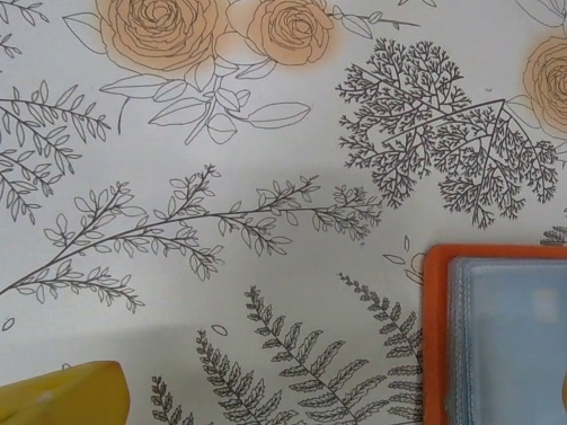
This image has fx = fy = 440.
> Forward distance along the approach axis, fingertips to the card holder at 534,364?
0.037 m forward.
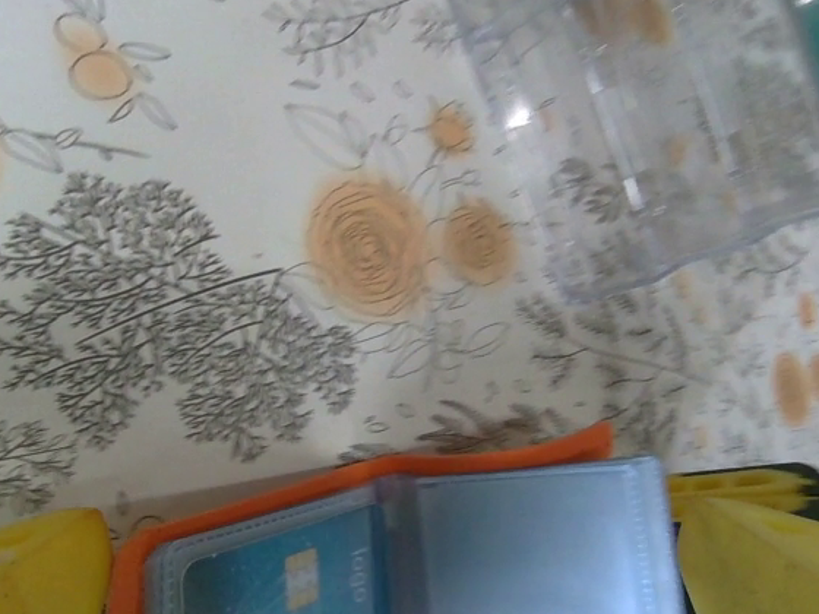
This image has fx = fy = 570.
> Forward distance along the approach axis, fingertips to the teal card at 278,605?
0.013 m forward.
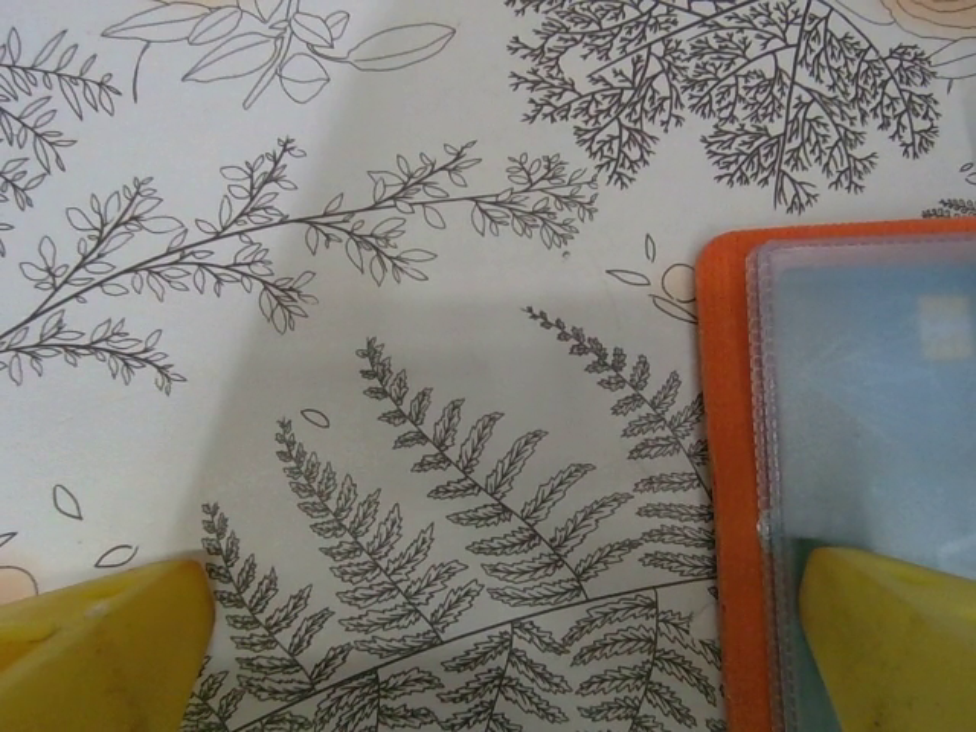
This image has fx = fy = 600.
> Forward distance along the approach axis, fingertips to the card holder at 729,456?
0.013 m forward.
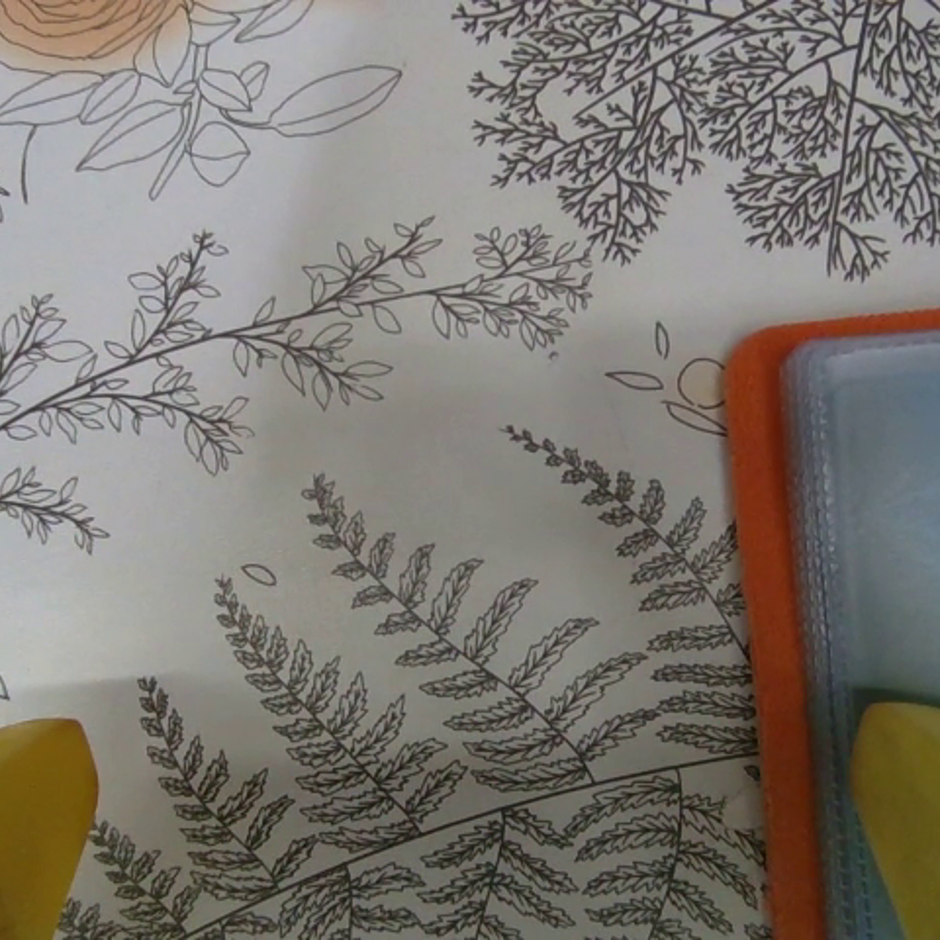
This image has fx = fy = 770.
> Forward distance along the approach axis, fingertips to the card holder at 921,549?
0.011 m forward.
